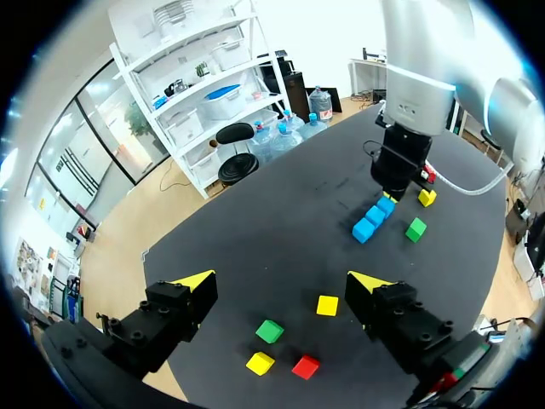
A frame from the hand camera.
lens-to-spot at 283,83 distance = 1.5 m.
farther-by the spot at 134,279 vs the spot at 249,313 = 1.0 m.
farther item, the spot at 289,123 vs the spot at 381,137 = The spot at 289,123.
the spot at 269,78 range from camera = 1.5 m.
